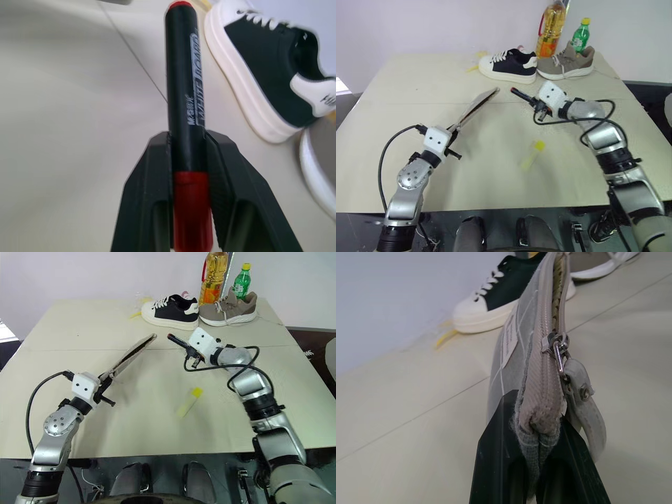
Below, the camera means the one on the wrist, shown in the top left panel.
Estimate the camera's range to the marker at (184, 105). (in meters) 0.092 meters
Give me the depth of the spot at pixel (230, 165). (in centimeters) 6.6 centimeters
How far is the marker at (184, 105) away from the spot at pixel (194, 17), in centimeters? 4.8 centimeters
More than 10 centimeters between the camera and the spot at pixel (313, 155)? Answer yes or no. yes
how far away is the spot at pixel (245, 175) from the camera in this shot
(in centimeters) 6.4 centimeters
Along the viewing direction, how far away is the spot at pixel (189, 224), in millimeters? 77 millimeters
